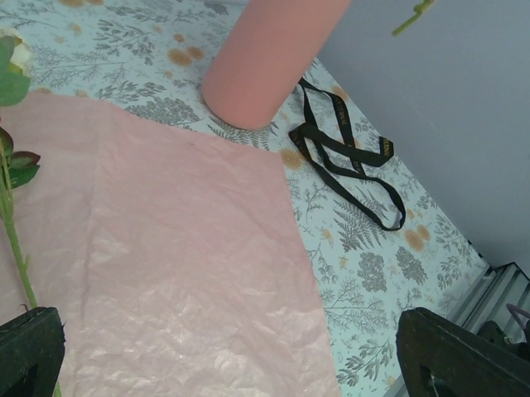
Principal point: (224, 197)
**Question:** Taking the point where the gripper's fingers meet when closed as the origin, give the x, y, z location of the vase in meters along the camera axes, x right, y down, z forward.
**Answer:** 0.066, -0.230, 0.320

